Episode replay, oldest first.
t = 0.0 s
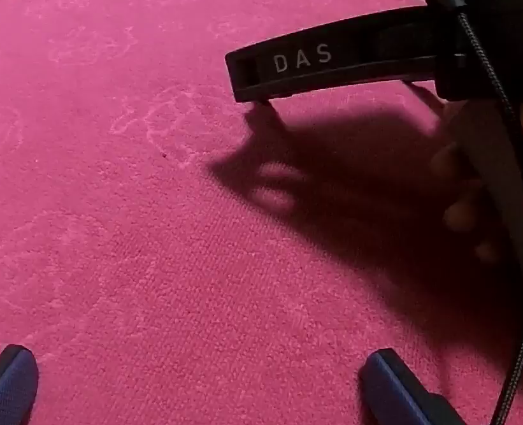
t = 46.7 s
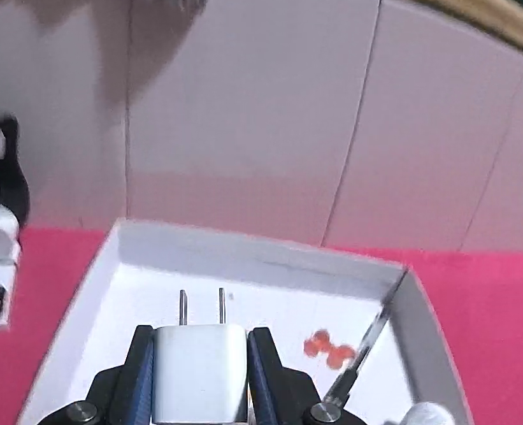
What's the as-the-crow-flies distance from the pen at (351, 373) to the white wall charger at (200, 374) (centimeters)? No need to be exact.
Roughly 19 centimetres in a straight line.
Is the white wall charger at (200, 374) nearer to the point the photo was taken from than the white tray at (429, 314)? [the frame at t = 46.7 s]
yes
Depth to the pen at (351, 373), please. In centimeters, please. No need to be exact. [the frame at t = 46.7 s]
About 26 centimetres from the camera.
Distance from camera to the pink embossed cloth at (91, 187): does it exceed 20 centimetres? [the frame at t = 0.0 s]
no
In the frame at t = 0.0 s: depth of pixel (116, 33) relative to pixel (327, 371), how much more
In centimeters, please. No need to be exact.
Looks like 13 centimetres.
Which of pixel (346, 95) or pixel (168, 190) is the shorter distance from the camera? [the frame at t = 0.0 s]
Pixel (168, 190), it seems.
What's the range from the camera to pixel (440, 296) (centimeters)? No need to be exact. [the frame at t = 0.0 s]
Looks like 14 centimetres.
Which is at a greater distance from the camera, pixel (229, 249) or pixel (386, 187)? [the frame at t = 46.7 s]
Pixel (386, 187) is further.
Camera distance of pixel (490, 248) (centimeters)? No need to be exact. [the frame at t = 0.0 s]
Roughly 14 centimetres from the viewpoint.
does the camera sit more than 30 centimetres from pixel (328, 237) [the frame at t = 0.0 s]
no
